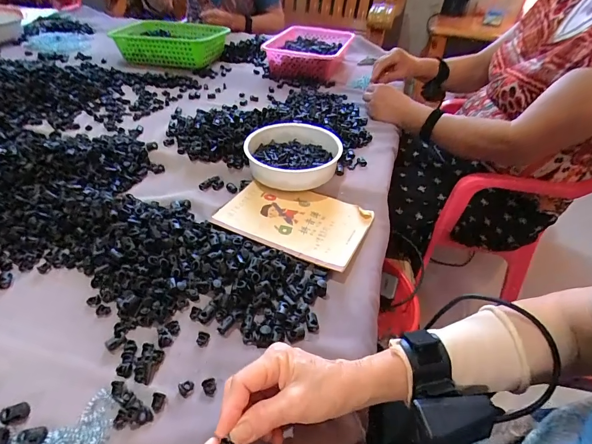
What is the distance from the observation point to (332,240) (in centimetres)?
48.4

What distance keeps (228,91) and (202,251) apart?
1.887ft

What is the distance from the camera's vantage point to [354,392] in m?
0.285

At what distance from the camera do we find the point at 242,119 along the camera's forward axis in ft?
2.171

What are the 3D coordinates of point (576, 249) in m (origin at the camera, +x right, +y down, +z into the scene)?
(1.203, 0.116, 1.484)

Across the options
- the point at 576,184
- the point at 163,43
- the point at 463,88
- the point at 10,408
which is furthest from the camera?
the point at 463,88

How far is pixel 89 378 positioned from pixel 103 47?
1.164 m

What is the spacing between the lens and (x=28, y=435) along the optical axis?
0.298m

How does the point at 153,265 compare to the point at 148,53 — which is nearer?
the point at 153,265

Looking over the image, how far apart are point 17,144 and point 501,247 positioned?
37.54 inches

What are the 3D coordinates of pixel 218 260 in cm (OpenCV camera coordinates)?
(-9.7, 4.9, 43.6)

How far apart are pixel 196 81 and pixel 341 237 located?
0.655 m

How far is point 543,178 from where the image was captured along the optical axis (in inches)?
27.08

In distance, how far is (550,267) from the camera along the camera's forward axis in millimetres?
1526

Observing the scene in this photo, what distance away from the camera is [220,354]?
36.5 cm

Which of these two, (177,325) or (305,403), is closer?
(305,403)

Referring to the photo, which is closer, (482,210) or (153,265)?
(153,265)

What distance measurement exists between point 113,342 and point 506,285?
0.981 metres

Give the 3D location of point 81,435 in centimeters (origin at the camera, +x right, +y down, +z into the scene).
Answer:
(-18.5, 18.4, 29.9)

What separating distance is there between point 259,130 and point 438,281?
1326mm

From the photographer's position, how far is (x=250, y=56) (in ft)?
3.525

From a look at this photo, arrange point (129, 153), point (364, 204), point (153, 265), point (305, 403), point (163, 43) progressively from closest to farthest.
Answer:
1. point (305, 403)
2. point (153, 265)
3. point (364, 204)
4. point (129, 153)
5. point (163, 43)

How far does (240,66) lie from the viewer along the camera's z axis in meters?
1.044
